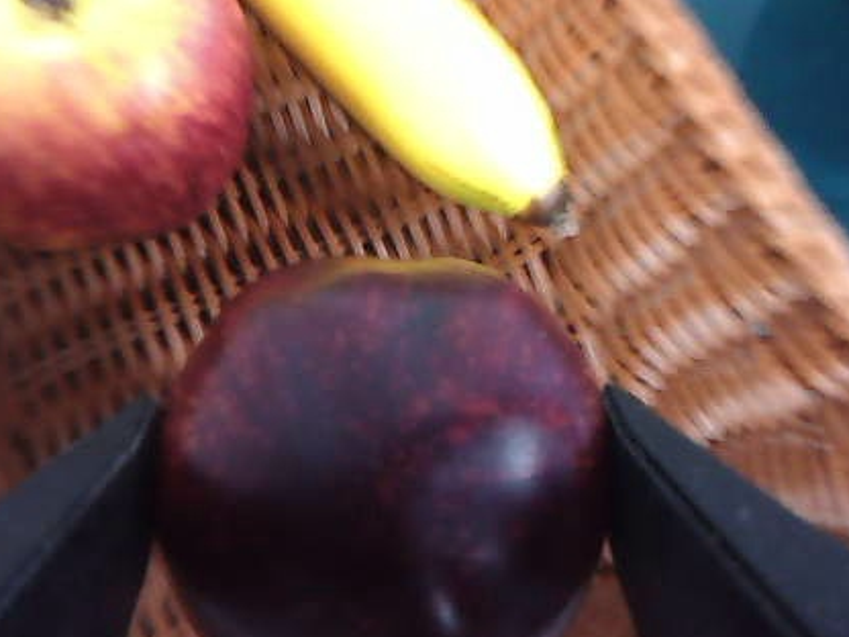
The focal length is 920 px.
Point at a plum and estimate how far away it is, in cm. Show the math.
Pixel: (382, 505)
Edge pixels: (162, 471), (605, 471)
Size in pixels = 605 - 162 = 443 px
Physical size ≈ 5.1 cm
Depth = focal length · physical size / size in pixels = 920 · 5.1 / 443 = 10.6 cm
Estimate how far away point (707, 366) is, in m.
0.198
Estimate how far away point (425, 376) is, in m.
0.103
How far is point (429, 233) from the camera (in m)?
0.230
